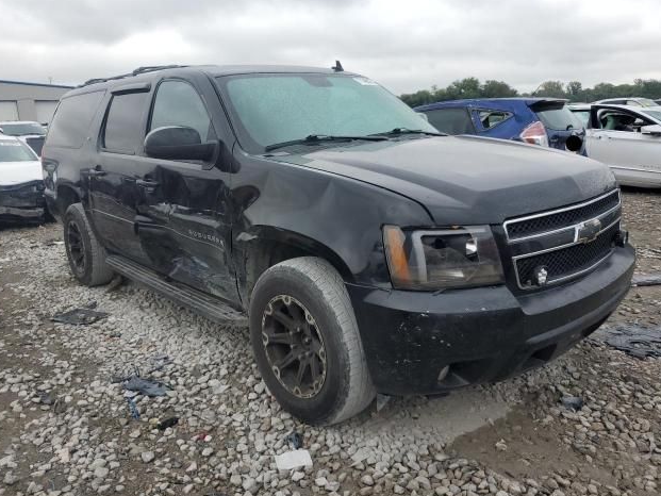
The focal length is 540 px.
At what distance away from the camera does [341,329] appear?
2362 mm

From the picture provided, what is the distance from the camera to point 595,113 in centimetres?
1009

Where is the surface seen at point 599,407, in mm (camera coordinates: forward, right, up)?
(2840, 1418, -838)

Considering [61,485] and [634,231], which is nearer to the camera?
[61,485]

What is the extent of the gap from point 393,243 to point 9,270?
5.44 metres

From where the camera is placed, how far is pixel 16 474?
2511mm

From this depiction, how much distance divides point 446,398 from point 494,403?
0.25m

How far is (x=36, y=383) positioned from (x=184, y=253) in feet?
3.98

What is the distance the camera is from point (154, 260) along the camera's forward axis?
12.6 feet

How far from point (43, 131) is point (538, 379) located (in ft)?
64.4

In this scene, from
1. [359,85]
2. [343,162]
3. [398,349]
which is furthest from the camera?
[359,85]

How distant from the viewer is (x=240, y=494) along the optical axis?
2349 mm

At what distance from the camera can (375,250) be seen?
224 cm

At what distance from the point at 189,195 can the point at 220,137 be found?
0.43 metres

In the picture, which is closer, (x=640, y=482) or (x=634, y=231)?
(x=640, y=482)

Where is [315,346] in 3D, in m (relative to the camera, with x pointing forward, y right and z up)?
(2.55, -0.07, -0.47)

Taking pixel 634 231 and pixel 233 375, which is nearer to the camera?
pixel 233 375

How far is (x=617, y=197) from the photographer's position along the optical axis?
118 inches

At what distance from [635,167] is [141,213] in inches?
335

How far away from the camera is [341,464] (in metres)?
2.50

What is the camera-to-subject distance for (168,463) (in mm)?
2561

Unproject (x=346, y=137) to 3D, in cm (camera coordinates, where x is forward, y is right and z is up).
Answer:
(325, 10, 67)

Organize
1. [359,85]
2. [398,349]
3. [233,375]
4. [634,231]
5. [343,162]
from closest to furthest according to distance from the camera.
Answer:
[398,349]
[343,162]
[233,375]
[359,85]
[634,231]
